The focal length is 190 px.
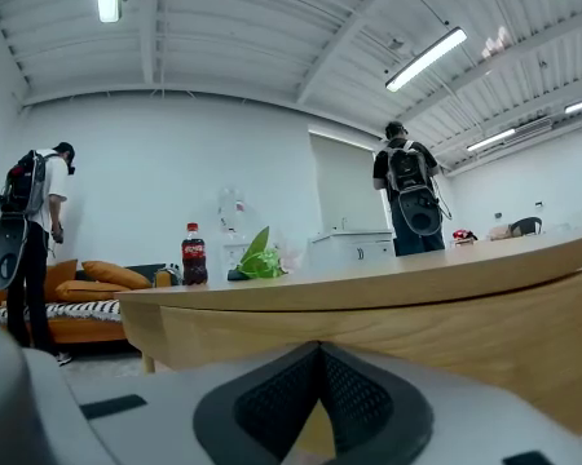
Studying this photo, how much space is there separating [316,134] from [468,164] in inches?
171.04

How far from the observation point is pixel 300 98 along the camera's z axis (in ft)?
8.046

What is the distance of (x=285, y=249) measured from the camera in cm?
30.1

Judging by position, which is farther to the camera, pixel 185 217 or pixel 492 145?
pixel 492 145

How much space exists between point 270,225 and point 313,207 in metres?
0.632

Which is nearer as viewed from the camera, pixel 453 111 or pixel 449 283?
pixel 449 283

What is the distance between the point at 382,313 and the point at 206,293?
12.4cm

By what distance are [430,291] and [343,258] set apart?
1912 mm

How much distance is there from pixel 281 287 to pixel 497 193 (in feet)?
20.057

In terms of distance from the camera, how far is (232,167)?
220.1cm

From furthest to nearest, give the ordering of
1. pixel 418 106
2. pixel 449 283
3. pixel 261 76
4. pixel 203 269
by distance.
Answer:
pixel 418 106 > pixel 261 76 > pixel 203 269 > pixel 449 283

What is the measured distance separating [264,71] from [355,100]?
145.3cm

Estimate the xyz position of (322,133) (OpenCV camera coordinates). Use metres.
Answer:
(0.479, -1.636, 3.026)

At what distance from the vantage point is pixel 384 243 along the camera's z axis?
2.220m

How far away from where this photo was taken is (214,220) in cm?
200.1

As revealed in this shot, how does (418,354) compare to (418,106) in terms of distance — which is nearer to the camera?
(418,354)

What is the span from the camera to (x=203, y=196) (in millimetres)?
2009

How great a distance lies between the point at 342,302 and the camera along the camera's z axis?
0.095 metres

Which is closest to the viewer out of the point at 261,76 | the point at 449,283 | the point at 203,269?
the point at 449,283

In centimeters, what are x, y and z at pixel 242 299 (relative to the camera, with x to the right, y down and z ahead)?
(-3.3, 4.3, 12.5)

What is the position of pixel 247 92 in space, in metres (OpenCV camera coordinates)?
(-0.621, -1.849, 2.334)

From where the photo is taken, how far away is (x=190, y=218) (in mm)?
1918

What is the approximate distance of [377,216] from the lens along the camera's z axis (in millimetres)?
3102
